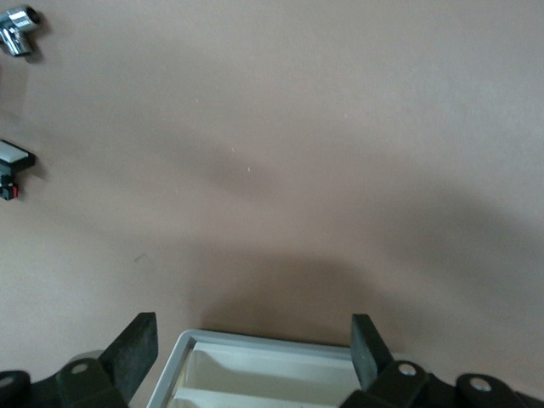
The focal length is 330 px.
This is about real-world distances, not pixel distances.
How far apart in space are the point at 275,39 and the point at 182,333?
34.4 cm

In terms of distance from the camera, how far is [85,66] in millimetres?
326

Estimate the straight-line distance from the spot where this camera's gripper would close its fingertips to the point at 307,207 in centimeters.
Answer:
20.2

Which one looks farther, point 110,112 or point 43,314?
point 43,314

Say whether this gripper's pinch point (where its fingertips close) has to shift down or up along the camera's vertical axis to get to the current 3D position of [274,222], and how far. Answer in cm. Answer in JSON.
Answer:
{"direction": "up", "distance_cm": 4.6}

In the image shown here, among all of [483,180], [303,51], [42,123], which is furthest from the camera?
[42,123]

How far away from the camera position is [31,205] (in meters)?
0.385

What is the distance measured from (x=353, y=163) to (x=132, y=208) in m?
0.248

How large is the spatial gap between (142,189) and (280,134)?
0.542 feet

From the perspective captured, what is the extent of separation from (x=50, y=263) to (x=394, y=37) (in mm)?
462

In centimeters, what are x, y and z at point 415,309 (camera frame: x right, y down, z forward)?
(16.2, 11.8, 37.8)

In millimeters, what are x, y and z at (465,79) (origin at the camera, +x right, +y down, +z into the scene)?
(172, -116, 295)

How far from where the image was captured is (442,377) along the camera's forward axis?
0.406 metres

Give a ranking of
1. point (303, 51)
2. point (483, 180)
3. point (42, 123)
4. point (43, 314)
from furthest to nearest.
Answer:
point (43, 314) → point (42, 123) → point (483, 180) → point (303, 51)

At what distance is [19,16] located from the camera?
0.987 ft

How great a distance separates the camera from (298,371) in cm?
39.4

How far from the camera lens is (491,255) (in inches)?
13.65

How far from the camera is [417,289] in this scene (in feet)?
1.212

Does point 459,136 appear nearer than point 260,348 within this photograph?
Yes

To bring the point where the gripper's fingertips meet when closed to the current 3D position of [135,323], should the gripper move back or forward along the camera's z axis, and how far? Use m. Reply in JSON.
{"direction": "back", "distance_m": 0.027}

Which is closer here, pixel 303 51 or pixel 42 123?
pixel 303 51

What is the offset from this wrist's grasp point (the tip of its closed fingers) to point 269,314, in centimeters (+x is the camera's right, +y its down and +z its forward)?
(0.3, 6.7, 23.7)

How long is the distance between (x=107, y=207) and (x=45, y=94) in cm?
13.2

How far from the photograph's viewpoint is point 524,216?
32.9cm

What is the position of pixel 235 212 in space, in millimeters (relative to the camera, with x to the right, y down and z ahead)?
(-43, 5, 361)

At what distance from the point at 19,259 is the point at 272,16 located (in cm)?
41.7

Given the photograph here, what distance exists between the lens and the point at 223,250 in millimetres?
378
